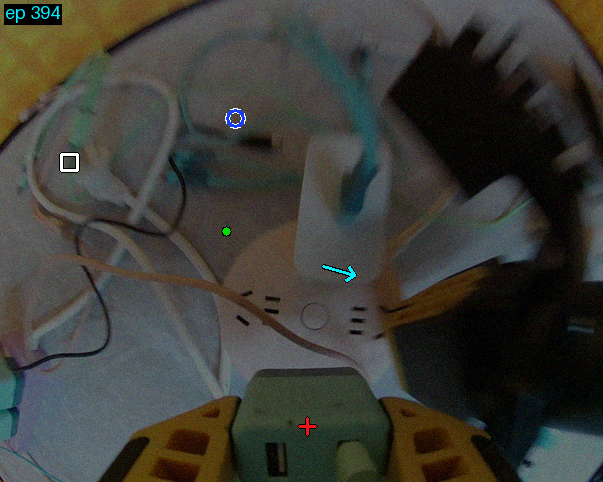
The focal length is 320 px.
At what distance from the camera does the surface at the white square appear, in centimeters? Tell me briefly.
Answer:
15.4 cm.
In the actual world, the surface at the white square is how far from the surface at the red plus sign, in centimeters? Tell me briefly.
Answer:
Best guess: 20.1 cm.
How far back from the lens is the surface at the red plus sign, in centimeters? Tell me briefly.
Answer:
Approximately 6.6 cm.
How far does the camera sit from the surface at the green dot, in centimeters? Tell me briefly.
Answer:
About 19.5 cm from the camera.
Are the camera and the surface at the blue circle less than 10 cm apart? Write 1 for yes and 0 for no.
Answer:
0
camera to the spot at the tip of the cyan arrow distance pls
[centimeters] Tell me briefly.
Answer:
Approximately 10.9 cm.
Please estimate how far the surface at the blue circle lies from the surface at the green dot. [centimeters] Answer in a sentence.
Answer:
My estimate is 8.0 cm.
